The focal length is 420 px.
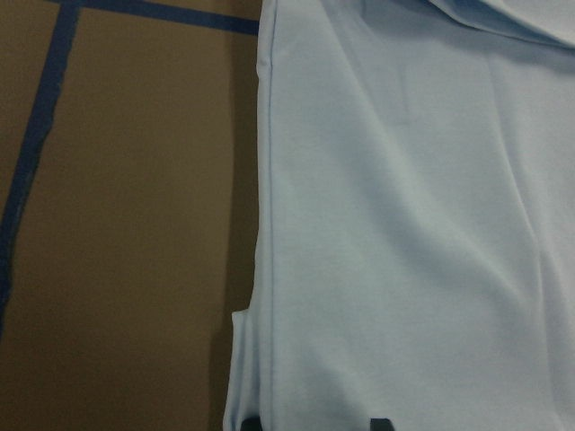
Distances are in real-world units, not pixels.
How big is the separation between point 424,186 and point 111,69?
16.5 cm

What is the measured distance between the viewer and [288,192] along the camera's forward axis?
0.648 ft

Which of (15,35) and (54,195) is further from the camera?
(15,35)

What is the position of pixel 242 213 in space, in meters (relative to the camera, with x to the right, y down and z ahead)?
(-0.021, -0.002, 0.192)

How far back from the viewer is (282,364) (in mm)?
168

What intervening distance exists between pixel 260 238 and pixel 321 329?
47 millimetres

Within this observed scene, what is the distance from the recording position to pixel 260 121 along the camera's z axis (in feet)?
0.68

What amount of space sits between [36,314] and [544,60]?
1.024ft

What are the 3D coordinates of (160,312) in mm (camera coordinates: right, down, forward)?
(-52, 39, 172)

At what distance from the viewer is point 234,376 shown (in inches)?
6.51

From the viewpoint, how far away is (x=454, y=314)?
0.20m

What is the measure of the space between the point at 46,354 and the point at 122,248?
0.159 feet

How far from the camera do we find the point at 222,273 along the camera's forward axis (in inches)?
7.16

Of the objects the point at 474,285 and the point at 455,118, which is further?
the point at 455,118

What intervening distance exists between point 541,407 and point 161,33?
0.848 ft

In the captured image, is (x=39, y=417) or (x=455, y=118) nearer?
(x=39, y=417)

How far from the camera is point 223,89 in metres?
0.21

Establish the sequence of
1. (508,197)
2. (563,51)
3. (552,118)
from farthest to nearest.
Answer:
(563,51), (552,118), (508,197)

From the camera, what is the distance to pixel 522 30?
26.6cm

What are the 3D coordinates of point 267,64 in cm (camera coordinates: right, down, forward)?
(-1.1, -7.9, 21.6)

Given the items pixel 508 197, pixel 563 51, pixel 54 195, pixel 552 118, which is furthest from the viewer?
pixel 563 51

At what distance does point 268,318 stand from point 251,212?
49mm

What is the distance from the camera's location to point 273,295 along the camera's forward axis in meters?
0.18
